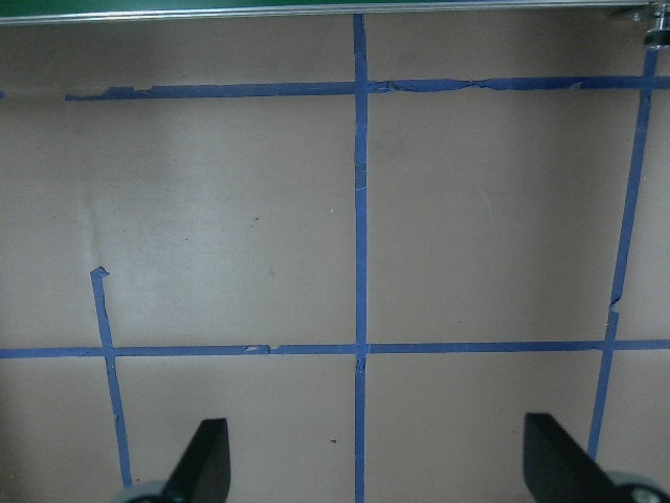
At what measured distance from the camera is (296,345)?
471 millimetres

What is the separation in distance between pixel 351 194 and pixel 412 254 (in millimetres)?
79

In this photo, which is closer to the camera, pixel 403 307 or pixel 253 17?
pixel 253 17

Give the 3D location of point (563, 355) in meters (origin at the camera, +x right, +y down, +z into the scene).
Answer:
(0.219, 0.103, 0.472)

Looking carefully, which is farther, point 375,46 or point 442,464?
point 442,464

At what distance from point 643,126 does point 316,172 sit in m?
0.283

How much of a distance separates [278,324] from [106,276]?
0.550 feet

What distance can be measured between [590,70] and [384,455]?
0.411 m

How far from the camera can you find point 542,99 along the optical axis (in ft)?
1.338

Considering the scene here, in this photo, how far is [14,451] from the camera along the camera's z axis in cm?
50.8

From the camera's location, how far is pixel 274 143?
419 millimetres

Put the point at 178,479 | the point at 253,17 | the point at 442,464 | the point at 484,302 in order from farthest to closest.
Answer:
the point at 442,464, the point at 484,302, the point at 253,17, the point at 178,479

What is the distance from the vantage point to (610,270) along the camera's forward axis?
1.471ft

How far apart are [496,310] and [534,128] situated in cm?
16.9

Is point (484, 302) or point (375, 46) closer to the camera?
point (375, 46)

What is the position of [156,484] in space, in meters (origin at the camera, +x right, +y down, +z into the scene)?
(-0.196, 0.250, 0.517)

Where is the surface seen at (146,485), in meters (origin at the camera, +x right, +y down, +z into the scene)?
(-0.207, 0.252, 0.518)

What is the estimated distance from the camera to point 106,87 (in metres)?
0.408

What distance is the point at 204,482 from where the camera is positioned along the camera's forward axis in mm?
120

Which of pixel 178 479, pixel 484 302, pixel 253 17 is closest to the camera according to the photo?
pixel 178 479

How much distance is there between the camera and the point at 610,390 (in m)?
0.483

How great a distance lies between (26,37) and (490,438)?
564 millimetres

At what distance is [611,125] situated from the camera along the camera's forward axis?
413mm
